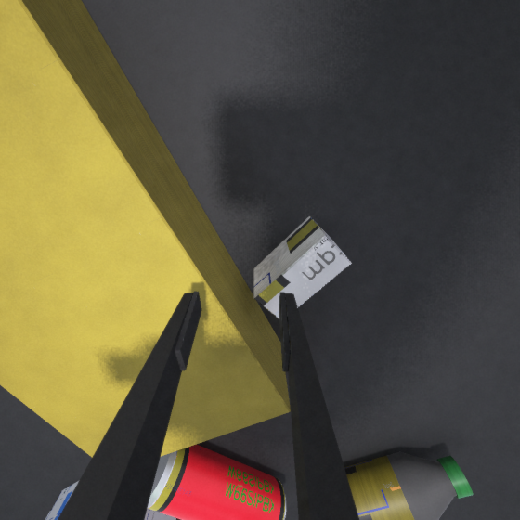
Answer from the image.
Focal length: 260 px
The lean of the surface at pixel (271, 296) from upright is 90 deg.
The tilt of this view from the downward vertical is 24 deg.
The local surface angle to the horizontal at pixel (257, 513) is 51 deg.
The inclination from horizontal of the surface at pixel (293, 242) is 90 deg.
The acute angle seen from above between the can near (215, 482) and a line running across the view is 37 deg.
